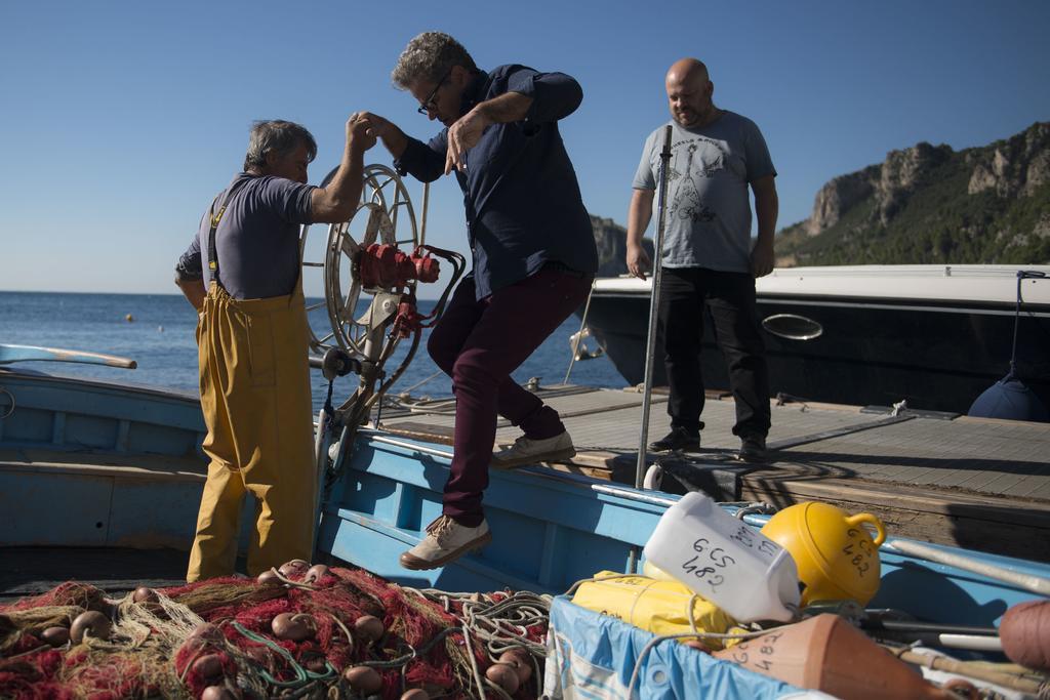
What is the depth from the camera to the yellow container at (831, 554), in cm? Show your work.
Edges: (761, 530), (885, 530)
Actual size parallel to the image plane ~ 32.3 cm
Apparent size = 885 - 761 = 124 px
Focal length ~ 870 px
Depth = focal length * actual size / apparent size = 870 * 32.3 / 124 = 226.6 cm
